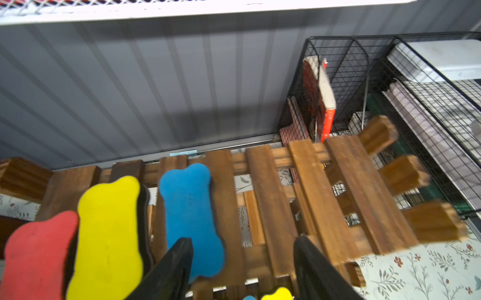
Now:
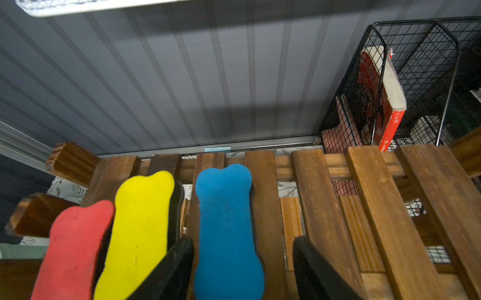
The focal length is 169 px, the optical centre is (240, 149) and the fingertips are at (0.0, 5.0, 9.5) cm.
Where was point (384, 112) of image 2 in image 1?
[322, 110]
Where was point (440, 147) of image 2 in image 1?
[350, 136]
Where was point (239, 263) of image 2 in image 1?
[201, 242]
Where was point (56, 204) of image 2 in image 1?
[6, 223]
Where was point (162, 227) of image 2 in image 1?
[131, 226]
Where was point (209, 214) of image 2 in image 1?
[174, 209]
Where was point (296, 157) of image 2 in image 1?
[249, 153]
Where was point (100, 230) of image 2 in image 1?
[64, 240]
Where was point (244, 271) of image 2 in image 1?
[206, 247]
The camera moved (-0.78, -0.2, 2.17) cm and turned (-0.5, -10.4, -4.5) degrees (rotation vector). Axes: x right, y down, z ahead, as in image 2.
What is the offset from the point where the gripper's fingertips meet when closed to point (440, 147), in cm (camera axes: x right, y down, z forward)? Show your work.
In image 1: (350, 136)
Lens distortion: small
Without the rotation = (350, 136) rotated by (0.5, 10.4, 4.5) degrees = (401, 144)
Parallax in x = 401 - 440 = -39 px
Pixels from centre = 401 - 240 = 161 px
Depth = (focal length * move right - pixels from centre * move ahead) / parallax = (169 * (-0.78) - 161 * 2.17) / (-39) = (-131.82 - 349.37) / (-39) = -481.19 / (-39) = 12.3 cm
Right of the camera = (x - centre x) * depth / focal length = (440 - 240) * 12.3 / 169 = 14.6 cm
Down from the camera = (y - centre y) * depth / focal length = (147 - 149) * 12.3 / 169 = -0.1 cm
Offset = (right, down, depth) - fingertips = (14.6, -0.1, 12.3) - (0.0, 5.0, 9.5) = (14.6, -5.1, 2.8) cm
Between the fingers? no
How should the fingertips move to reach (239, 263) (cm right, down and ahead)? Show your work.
In image 1: (201, 242)
Lens distortion: small
Without the rotation = (201, 242) rotated by (0.5, 10.4, 4.5) degrees = (226, 235)
Parallax in y = 235 - 263 = -28 px
Pixels from centre = 235 - 149 = 86 px
Depth = (focal length * move down - pixels from centre * move ahead) / parallax = (169 * (-0.2) - 86 * 2.17) / (-28) = (-33.8 - 186.62) / (-28) = -220.42 / (-28) = 7.9 cm
Right of the camera ~ 0.0 cm
Down from the camera ~ 5.0 cm
Offset = (right, down, depth) - fingertips = (0.0, 5.0, 7.9) - (0.0, 5.0, 9.5) = (0.0, 0.0, -1.6) cm
Between the fingers? yes
